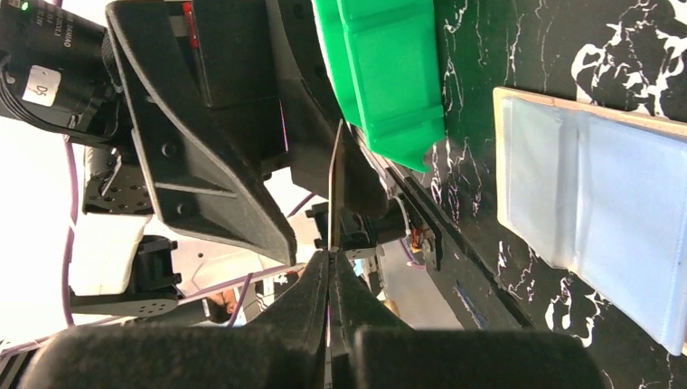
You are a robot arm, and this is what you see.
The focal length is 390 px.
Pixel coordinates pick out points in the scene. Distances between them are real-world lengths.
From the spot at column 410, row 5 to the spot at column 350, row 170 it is 8.0 inches.
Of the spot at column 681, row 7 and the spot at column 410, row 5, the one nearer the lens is the spot at column 681, row 7.
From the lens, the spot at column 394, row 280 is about 35.5 inches away.
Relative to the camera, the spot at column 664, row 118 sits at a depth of 6.3 inches.
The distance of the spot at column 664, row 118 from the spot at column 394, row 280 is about 30.6 inches.
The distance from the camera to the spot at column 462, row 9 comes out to 11.3 inches.
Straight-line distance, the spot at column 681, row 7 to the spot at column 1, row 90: 12.2 inches.
